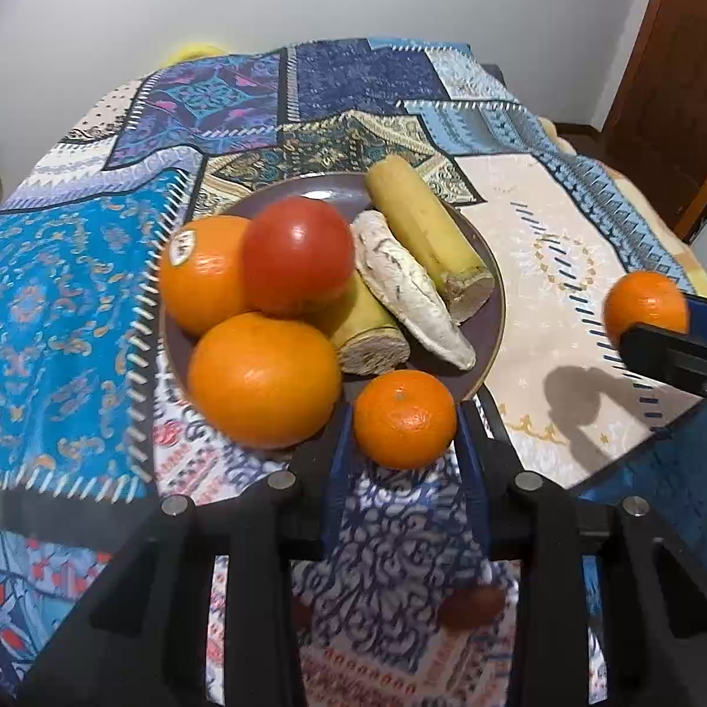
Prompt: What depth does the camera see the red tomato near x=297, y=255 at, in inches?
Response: The depth is 5.0 inches.

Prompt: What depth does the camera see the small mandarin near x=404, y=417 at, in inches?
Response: The depth is 4.1 inches.

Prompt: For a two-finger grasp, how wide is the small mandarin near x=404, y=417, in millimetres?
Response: Probably around 32 millimetres.

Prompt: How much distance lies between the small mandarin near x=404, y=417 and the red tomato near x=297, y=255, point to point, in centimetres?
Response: Roughly 6.9 centimetres.

